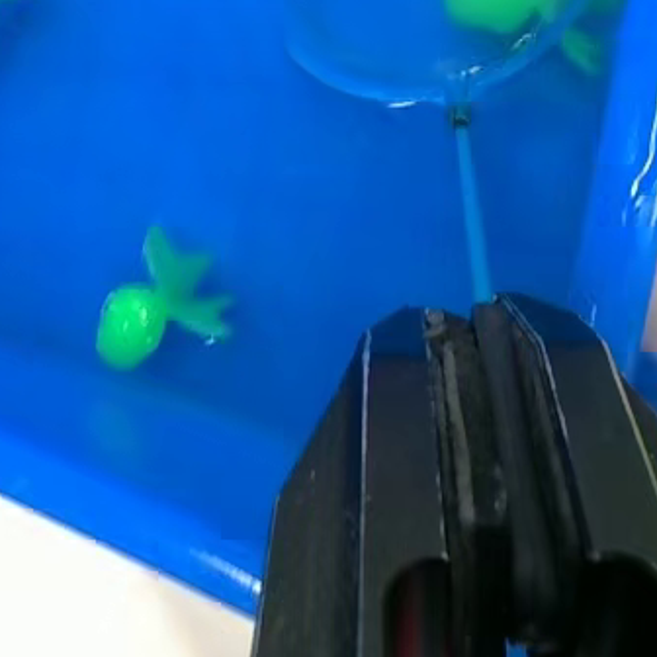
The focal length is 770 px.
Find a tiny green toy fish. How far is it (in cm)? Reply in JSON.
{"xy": [137, 311], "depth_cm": 18.9}
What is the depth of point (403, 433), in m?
0.07
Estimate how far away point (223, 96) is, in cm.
19.2
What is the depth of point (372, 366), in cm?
7.3
